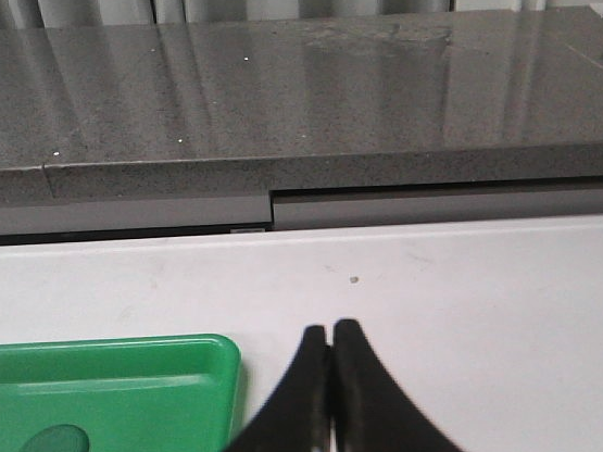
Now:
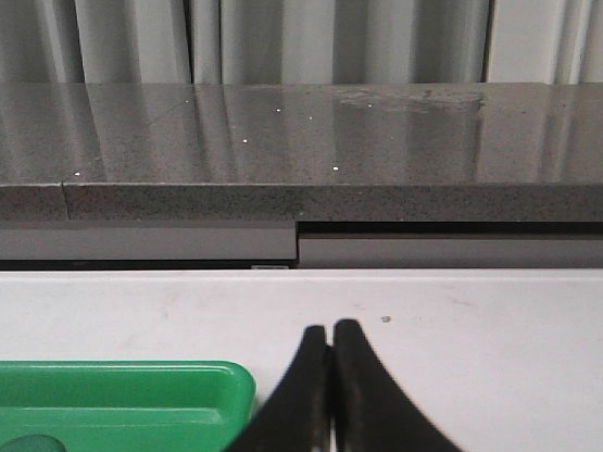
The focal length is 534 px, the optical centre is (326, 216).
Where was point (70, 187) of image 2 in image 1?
[51, 169]
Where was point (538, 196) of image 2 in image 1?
[491, 157]
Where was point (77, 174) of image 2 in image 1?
[56, 154]
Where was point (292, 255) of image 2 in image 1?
[268, 218]
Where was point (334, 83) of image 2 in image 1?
[301, 17]
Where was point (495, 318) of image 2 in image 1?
[451, 273]
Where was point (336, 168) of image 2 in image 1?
[304, 136]
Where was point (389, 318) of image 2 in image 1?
[357, 279]
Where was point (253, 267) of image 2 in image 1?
[232, 232]
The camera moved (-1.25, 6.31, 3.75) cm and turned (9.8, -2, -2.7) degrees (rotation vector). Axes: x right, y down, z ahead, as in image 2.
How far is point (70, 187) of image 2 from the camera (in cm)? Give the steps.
Match in image 1: (51, 169)
Lens distortion: small
Corrected for the turn = (51, 169) rotated by (-9.8, 2, 2.7) degrees = (75, 248)
Parallax in y = 248 - 187 = 61 px
Pixels from centre = 248 - 216 = 32 px
Depth = (focal length × move down - pixels from centre × move ahead) / parallax = (534 × 6.31 - 32 × 3.75) / 61 = (3369.54 - 120) / 61 = 3249.54 / 61 = 53.3 cm
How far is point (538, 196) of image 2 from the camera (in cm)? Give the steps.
Match in image 1: (491, 157)
Lens distortion: small
Corrected for the turn = (491, 157) rotated by (-9.8, 2, 2.7) degrees = (512, 257)
Parallax in y = 257 - 196 = 61 px
Pixels from centre = 257 - 216 = 41 px
Depth = (focal length × move down - pixels from centre × move ahead) / parallax = (534 × 6.31 - 41 × 3.75) / 61 = (3369.54 - 153.75) / 61 = 3215.79 / 61 = 52.7 cm
